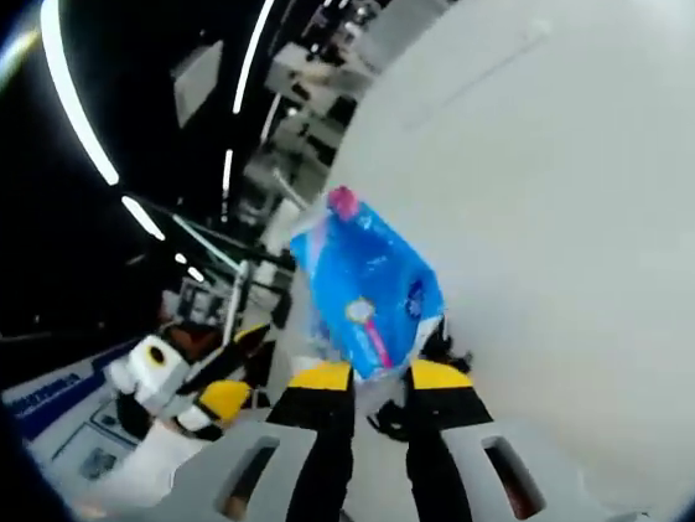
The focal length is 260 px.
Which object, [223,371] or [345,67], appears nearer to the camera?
[223,371]

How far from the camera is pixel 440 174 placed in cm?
27.9

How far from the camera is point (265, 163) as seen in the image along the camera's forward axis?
14.006ft

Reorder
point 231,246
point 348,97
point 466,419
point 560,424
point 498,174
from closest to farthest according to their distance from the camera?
point 466,419
point 560,424
point 498,174
point 231,246
point 348,97

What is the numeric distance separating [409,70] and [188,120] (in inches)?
141.08

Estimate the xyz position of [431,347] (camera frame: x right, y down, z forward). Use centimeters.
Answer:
(6.3, 6.8, 18.7)

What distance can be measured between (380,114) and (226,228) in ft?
15.023

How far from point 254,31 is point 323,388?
439.9 cm

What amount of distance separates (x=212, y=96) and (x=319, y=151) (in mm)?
2011

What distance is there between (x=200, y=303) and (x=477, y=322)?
4359 millimetres

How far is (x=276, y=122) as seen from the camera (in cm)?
381.6

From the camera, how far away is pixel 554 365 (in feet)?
0.350

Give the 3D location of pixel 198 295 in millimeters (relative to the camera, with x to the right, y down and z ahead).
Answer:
(-2404, 587, 3725)

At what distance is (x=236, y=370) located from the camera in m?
0.276

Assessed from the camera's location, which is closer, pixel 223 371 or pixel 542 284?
pixel 542 284

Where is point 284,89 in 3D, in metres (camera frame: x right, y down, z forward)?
(-1.050, -2.608, 3.360)

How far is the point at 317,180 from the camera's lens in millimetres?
4310

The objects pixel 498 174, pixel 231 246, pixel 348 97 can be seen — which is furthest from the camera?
pixel 348 97

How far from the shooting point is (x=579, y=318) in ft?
0.335

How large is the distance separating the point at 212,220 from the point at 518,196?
16.781ft

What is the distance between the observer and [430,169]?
0.995ft

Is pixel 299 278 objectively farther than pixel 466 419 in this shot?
Yes

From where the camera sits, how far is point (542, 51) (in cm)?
15.9
